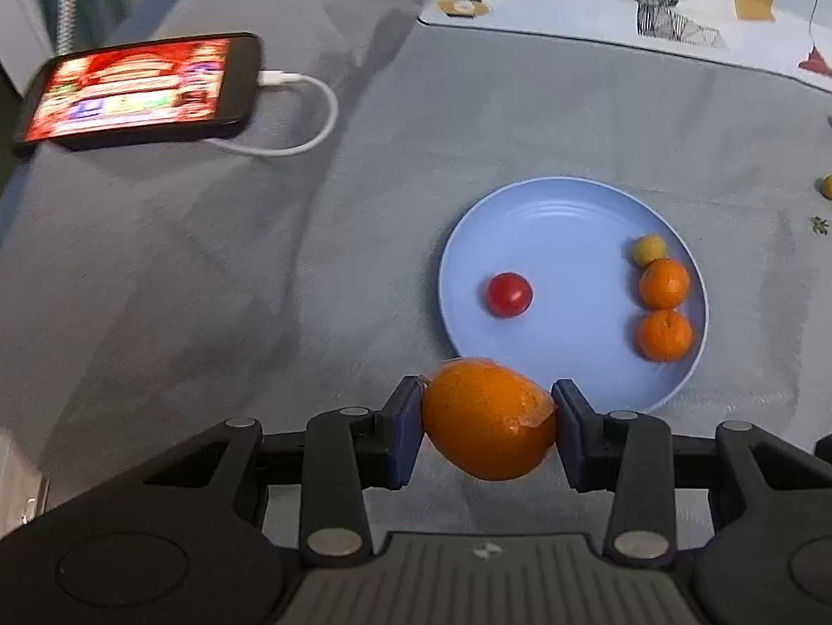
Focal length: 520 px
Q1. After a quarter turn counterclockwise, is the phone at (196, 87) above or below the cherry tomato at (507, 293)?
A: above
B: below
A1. B

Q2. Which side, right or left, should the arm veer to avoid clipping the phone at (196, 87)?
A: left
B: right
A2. B

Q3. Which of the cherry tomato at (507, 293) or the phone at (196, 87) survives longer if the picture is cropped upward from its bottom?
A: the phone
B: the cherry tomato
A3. A

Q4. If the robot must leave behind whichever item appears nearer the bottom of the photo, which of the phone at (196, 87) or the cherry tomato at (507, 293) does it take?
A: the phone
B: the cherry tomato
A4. A

